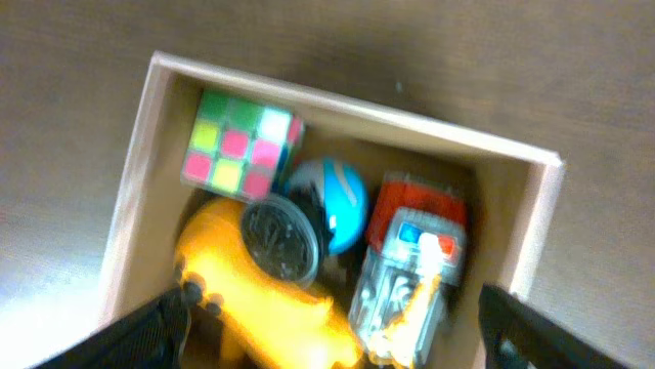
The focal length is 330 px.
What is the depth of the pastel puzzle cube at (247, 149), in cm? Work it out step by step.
True span ≈ 6.0 cm
Edge pixels: (192, 135), (289, 161)
Apparent span = √((289 - 192)² + (161 - 135)²) = 100 px
Distance = focal length · true span / apparent span = 330 · 6.0 / 100 = 19.8 cm
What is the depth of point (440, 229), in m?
0.176
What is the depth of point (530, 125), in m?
0.239
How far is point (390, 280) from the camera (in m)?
0.177
